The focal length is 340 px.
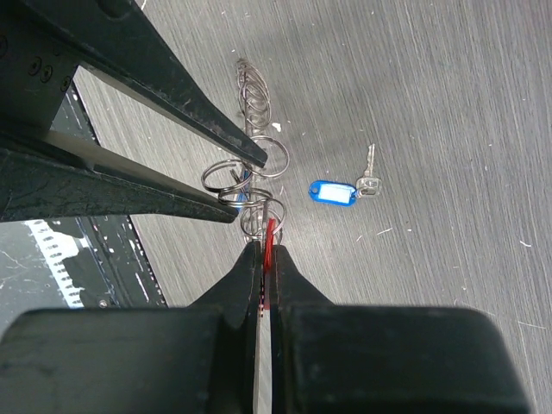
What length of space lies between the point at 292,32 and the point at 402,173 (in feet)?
0.563

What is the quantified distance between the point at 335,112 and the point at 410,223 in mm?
136

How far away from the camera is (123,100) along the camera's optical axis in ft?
1.158

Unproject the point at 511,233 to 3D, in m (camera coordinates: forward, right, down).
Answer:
(0.336, 0.240, 0.022)

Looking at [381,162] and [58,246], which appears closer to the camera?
[381,162]

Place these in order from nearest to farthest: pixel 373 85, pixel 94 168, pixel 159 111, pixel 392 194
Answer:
1. pixel 94 168
2. pixel 159 111
3. pixel 373 85
4. pixel 392 194

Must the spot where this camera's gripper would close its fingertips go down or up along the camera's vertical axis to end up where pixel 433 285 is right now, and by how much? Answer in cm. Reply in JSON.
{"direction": "down", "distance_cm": 6.2}

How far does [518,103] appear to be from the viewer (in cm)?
30.5

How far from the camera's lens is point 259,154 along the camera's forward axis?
13.8cm

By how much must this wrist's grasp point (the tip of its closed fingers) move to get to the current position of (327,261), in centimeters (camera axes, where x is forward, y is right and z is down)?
(22.0, 6.3, 3.8)

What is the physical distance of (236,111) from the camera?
34.1cm

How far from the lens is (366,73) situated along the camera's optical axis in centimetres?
31.6

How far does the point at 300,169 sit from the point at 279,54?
0.367ft

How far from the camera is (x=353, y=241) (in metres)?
0.360

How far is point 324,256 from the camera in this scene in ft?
1.209

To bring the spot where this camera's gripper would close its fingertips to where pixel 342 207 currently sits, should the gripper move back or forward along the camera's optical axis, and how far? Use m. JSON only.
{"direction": "forward", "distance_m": 0.202}

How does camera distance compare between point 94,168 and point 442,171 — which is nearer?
point 94,168

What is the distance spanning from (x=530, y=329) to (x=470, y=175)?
184mm

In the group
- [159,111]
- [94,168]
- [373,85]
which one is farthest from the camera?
[373,85]

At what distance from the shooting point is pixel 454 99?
312 millimetres

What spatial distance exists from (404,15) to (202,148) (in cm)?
22.7

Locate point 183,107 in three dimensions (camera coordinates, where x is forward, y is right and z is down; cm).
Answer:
(10.1, -2.6, -3.1)

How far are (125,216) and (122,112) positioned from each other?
0.380 ft

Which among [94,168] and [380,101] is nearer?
[94,168]

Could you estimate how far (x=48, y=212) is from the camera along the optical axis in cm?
8.6

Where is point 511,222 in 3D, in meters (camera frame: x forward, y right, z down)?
(0.333, 0.238, 0.011)

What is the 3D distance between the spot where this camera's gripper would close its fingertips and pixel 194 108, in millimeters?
70
